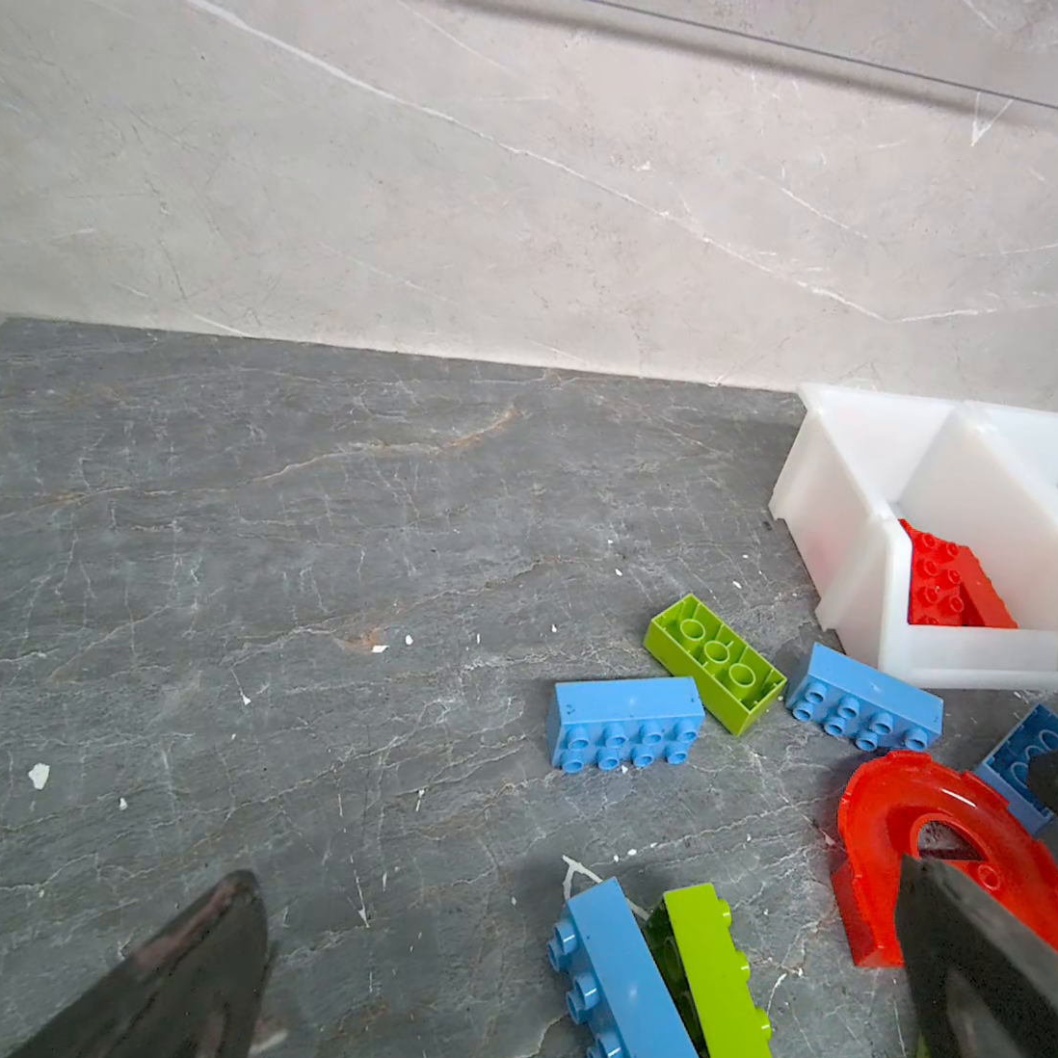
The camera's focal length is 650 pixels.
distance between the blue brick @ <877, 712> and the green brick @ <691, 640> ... 4 inches
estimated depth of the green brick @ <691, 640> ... 13 inches
